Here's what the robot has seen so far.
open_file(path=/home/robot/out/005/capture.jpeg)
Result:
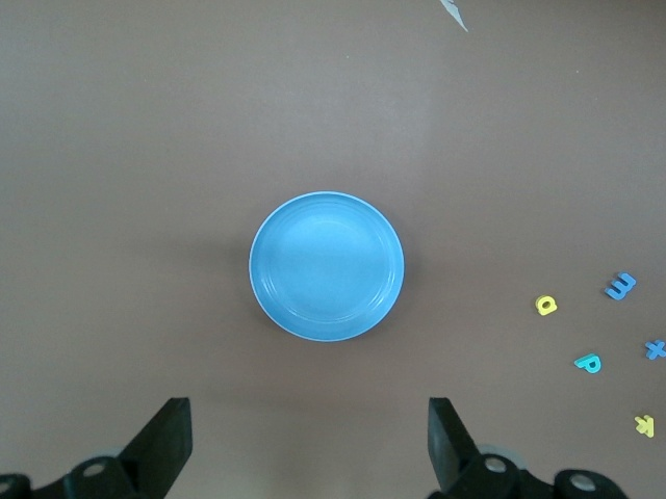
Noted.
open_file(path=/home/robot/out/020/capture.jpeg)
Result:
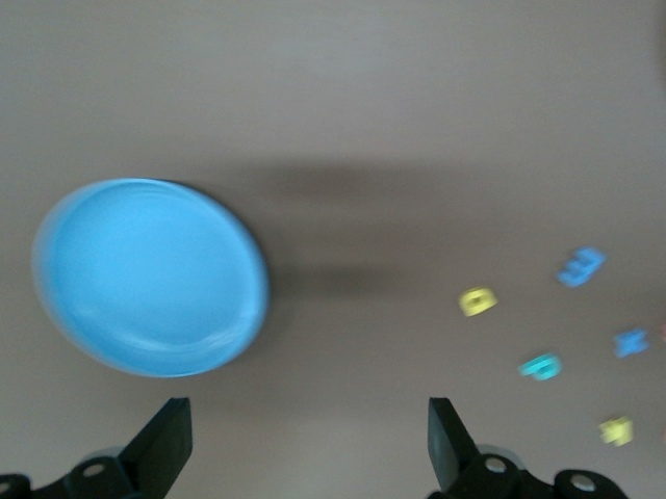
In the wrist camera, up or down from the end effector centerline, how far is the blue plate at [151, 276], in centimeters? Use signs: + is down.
-2.2
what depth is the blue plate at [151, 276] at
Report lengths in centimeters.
38.2
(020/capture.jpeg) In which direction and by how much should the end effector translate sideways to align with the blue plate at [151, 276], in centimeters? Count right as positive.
-16.6
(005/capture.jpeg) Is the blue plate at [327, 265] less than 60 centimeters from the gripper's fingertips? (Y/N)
Y
